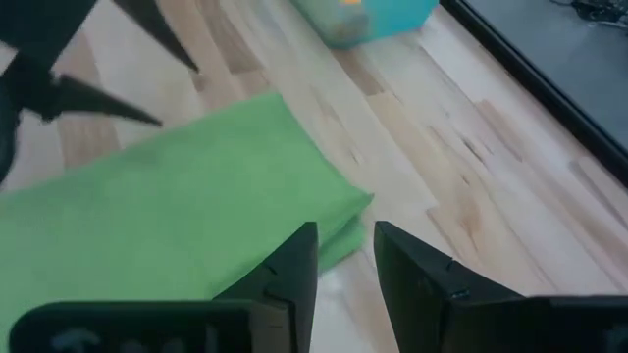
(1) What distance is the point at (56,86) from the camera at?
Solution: 0.196 metres
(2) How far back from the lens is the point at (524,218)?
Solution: 0.322 metres
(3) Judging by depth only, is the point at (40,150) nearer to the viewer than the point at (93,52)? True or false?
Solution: true
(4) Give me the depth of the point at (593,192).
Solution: 0.352 metres
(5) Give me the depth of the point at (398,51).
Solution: 0.431 metres
